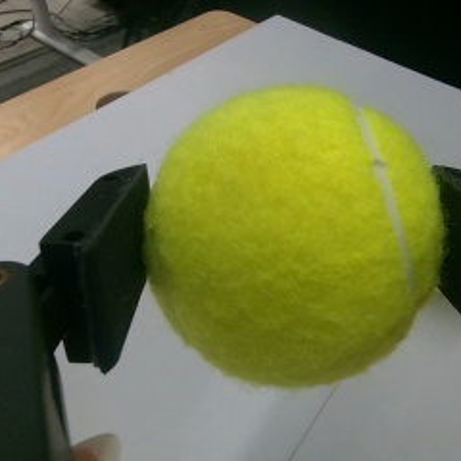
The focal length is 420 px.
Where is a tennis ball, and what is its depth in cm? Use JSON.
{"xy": [296, 231], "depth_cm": 6.1}
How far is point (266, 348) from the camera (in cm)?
6.7
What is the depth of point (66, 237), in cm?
7.4
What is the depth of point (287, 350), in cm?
6.7
